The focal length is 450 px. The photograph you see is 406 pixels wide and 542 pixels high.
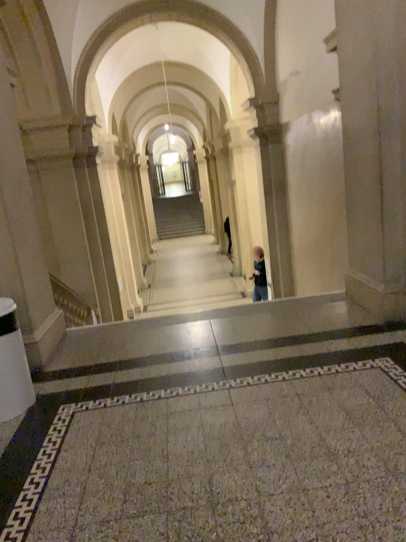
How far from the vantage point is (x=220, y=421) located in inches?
99.7

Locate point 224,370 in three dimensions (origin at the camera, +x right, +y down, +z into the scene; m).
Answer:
(0.15, 0.73, 3.11)

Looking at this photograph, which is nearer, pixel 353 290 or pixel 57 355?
pixel 57 355

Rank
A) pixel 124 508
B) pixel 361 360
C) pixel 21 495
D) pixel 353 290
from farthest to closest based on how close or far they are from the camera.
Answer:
pixel 353 290
pixel 361 360
pixel 21 495
pixel 124 508

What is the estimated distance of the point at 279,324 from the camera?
12.8ft

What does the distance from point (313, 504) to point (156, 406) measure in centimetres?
119

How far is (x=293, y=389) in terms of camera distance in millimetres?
2768

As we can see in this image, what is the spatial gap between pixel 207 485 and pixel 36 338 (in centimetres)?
220

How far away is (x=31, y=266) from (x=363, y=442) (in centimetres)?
273

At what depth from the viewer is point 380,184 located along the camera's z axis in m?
3.59

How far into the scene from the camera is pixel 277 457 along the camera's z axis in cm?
217

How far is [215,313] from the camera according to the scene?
426 centimetres

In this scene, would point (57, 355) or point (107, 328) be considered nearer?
point (57, 355)

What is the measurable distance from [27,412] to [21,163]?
2.01m

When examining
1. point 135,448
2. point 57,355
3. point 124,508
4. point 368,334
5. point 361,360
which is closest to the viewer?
point 124,508

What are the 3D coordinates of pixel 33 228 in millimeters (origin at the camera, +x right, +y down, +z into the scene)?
(-1397, -302, 3732)

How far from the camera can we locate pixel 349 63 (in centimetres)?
376

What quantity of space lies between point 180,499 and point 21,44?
4213 mm

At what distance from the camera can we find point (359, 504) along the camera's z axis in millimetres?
1824

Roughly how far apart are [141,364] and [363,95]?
2.74m

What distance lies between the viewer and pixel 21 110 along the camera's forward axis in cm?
417

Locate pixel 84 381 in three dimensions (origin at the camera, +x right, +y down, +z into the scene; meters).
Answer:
(-0.85, 0.84, 3.27)

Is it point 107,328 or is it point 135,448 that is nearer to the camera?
point 135,448
